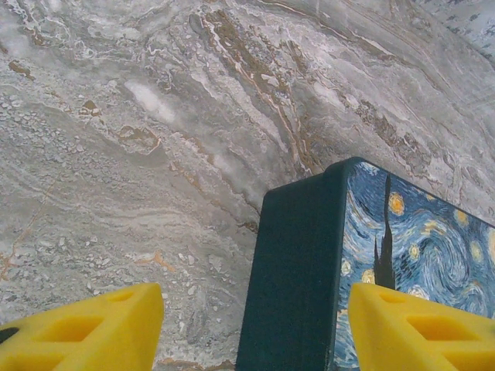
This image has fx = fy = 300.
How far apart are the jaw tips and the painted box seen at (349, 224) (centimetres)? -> 6.6 centimetres
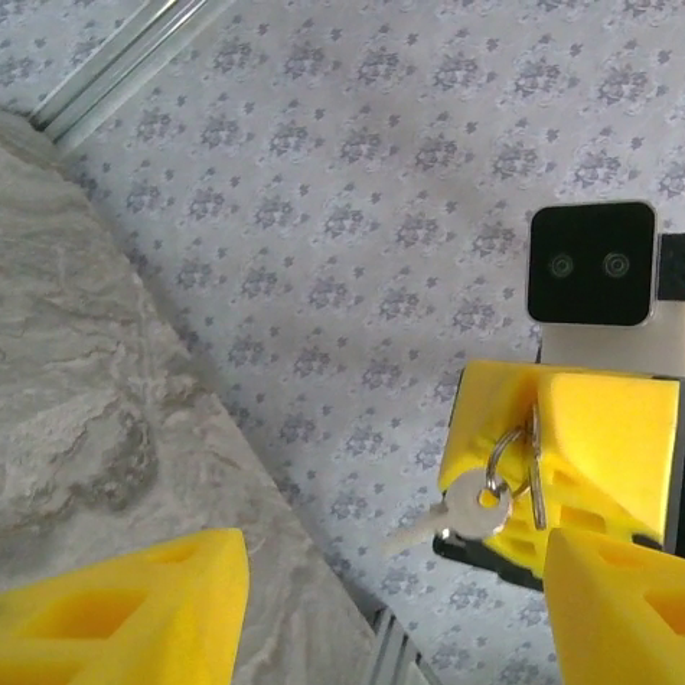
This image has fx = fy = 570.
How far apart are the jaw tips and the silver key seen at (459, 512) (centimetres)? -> 3.4 centimetres
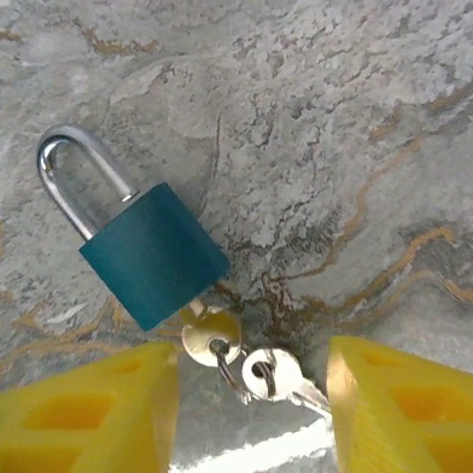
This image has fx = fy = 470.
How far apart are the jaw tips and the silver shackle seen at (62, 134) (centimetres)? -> 6.7 centimetres
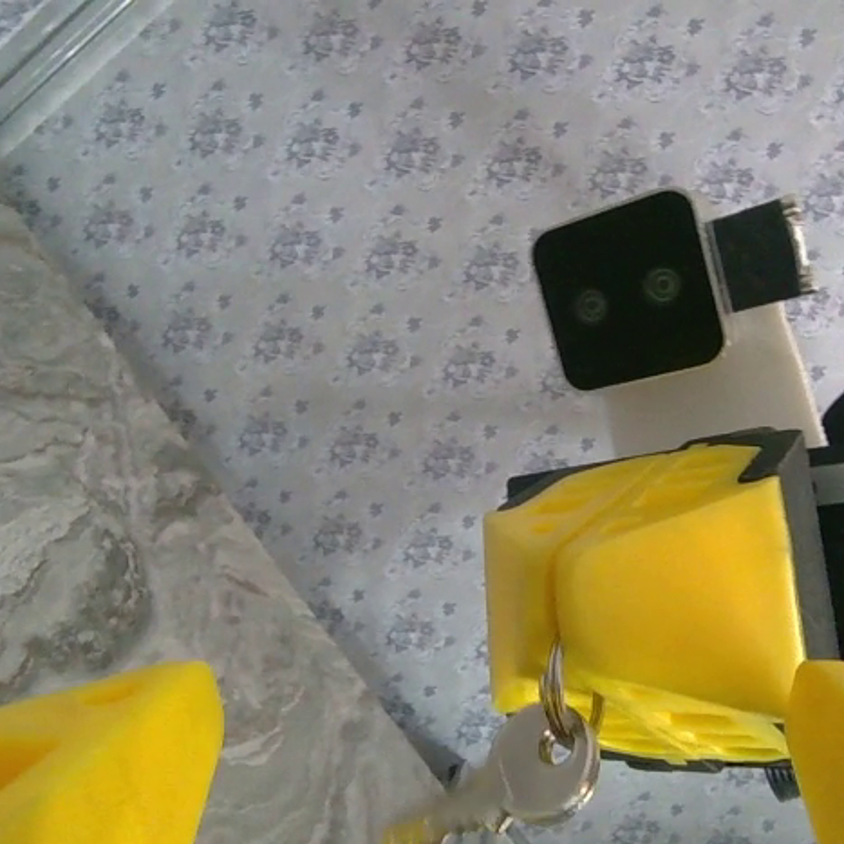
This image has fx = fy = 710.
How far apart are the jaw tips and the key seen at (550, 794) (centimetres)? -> 1.5 centimetres
